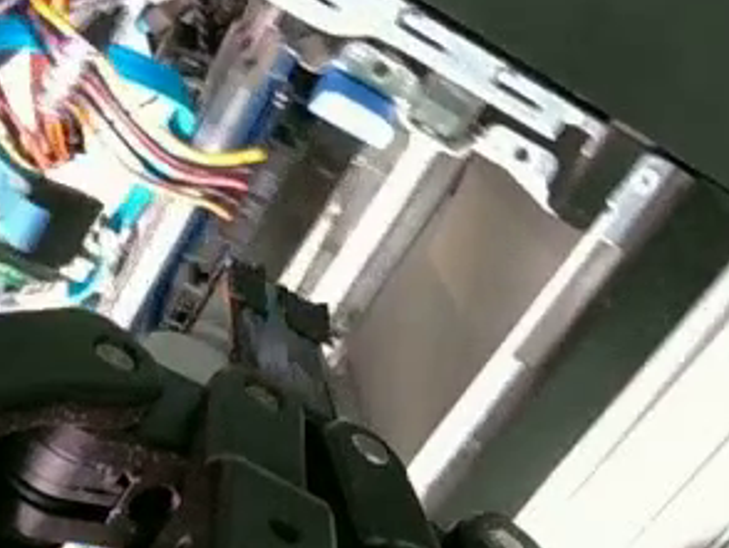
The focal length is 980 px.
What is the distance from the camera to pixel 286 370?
144mm

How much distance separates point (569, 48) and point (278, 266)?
7.6cm

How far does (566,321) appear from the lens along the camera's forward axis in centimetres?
22.6

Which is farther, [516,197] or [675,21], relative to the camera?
[516,197]

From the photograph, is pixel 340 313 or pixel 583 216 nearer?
pixel 583 216

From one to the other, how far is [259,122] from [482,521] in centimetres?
11.9

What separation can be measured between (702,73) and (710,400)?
0.270 metres

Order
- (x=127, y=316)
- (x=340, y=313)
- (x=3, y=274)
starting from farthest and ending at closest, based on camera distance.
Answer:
(x=340, y=313) > (x=3, y=274) > (x=127, y=316)

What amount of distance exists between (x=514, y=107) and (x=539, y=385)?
6.1cm

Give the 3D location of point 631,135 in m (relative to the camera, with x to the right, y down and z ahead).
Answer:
(0.052, -0.027, 0.212)

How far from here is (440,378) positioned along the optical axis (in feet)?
1.000

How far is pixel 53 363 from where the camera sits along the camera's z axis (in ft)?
0.329

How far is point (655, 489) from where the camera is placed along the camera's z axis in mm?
458

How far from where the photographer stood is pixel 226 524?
0.283 feet

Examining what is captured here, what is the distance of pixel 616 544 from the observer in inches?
18.40

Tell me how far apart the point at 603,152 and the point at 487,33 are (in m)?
0.037

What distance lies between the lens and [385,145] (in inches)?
8.75

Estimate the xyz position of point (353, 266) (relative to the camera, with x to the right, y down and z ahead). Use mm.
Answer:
(-3, -1, 231)

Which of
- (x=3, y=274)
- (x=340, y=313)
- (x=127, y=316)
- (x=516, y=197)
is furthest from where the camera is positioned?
(x=340, y=313)

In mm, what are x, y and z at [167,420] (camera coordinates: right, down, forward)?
(-23, 17, 113)

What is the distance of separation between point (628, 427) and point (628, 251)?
0.244 metres

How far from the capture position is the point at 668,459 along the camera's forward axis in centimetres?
45.4

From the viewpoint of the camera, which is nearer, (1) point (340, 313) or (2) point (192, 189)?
(2) point (192, 189)
